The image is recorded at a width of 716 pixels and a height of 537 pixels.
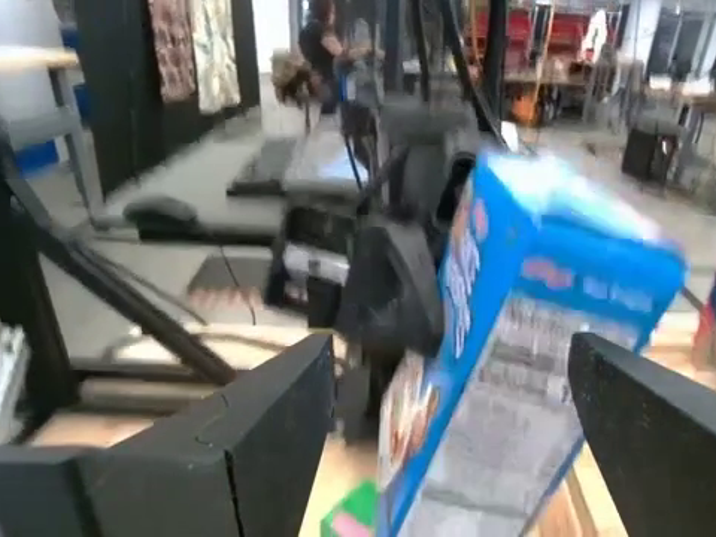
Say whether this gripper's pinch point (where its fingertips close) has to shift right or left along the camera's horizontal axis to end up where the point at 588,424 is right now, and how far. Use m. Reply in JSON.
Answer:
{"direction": "right", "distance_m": 0.023}

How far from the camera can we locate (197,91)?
438.4 centimetres

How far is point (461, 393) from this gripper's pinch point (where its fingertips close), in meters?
0.035

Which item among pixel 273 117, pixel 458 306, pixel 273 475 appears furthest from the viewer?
pixel 273 117

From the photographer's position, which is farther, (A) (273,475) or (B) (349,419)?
(B) (349,419)

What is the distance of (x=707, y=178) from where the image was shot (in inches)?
146.21

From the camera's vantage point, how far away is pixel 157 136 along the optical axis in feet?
12.867

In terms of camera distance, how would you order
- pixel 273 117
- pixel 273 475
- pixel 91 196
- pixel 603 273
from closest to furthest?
pixel 273 475 < pixel 603 273 < pixel 91 196 < pixel 273 117

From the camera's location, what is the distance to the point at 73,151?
9.729ft

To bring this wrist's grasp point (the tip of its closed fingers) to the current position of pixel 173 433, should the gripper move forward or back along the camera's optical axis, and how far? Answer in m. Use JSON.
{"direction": "back", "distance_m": 0.043}

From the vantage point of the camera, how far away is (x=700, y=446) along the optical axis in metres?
0.059

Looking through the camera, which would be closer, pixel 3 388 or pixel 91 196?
pixel 3 388

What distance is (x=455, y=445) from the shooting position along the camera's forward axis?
0.146 metres

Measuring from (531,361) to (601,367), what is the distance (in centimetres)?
4.2

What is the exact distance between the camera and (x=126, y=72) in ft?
11.666

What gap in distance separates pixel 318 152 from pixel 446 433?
97.1cm

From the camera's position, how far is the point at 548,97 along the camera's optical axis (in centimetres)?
505.7

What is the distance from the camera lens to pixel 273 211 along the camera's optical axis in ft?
3.189

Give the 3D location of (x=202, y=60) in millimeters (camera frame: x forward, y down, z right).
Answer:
(4321, -1804, -1336)

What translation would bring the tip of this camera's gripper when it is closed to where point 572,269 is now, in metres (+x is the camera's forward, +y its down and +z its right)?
(0.005, -0.019, 0.030)

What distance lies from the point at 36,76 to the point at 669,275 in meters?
3.447

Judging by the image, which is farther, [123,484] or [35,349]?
[35,349]

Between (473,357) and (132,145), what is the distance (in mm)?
4040

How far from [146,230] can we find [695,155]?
4.584 meters

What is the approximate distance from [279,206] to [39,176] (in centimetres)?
257.3

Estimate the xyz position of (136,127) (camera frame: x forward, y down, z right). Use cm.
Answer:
(369.9, -103.2, -160.9)

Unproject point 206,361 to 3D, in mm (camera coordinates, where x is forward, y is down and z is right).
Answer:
(515, 97, -155)
